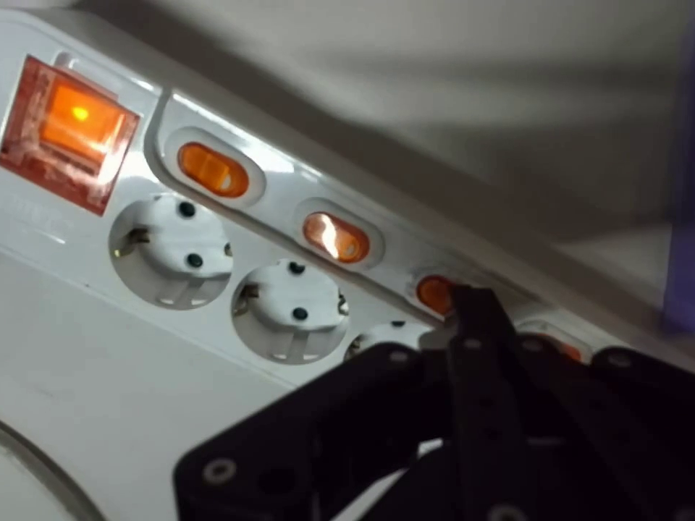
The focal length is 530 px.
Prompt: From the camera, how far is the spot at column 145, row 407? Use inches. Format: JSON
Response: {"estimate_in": 10.0}

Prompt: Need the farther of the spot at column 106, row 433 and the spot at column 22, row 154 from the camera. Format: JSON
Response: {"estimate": "spot at column 106, row 433"}

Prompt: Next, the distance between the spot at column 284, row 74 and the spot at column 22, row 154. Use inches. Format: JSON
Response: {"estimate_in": 3.3}

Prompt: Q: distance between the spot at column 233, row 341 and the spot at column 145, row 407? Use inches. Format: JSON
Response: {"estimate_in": 3.9}

